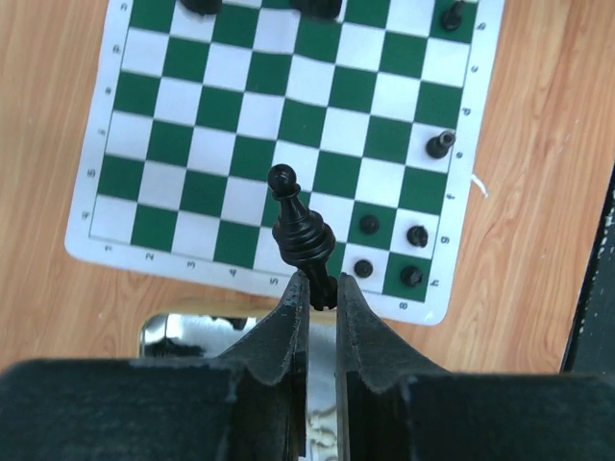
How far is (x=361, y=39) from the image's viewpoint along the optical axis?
35.4 cm

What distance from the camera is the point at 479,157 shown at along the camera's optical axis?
1.136 feet

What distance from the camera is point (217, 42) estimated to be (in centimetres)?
36.4

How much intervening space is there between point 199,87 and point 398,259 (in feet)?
0.741

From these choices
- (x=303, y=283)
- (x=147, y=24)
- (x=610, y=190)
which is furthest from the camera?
(x=147, y=24)

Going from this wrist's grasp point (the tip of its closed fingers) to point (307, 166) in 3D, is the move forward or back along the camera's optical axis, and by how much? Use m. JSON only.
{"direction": "forward", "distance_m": 0.207}

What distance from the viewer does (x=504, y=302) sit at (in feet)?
1.124

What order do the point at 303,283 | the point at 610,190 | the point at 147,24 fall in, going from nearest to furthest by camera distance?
the point at 303,283, the point at 610,190, the point at 147,24

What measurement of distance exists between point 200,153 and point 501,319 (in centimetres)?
29.4

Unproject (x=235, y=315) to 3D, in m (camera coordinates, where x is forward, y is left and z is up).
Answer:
(0.312, 0.053, -0.063)

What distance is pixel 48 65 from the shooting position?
0.376 m

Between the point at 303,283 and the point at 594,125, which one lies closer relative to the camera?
the point at 303,283

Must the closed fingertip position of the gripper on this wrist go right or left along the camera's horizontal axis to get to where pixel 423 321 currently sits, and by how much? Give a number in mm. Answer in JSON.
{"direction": "right", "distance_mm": 91}

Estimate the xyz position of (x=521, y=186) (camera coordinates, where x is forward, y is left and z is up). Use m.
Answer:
(0.343, -0.182, 0.037)

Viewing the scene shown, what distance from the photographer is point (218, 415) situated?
32 mm

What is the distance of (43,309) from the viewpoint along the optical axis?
37.3 centimetres

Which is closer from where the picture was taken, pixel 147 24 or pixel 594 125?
pixel 594 125

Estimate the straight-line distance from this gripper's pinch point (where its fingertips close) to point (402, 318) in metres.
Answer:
0.217

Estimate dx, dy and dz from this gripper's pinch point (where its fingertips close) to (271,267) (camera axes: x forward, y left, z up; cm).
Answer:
(20.7, 3.7, -1.3)

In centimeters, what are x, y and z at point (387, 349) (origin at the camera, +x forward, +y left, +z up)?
(8.2, -1.6, -2.4)

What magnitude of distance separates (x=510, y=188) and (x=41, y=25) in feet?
1.422

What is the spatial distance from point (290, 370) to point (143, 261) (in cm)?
32.4

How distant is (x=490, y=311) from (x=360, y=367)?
31.2 cm

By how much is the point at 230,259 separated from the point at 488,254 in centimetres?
22.0

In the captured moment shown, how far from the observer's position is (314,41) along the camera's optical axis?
357 millimetres

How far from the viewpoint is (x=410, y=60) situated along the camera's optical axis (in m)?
0.351

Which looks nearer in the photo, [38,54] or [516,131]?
[516,131]
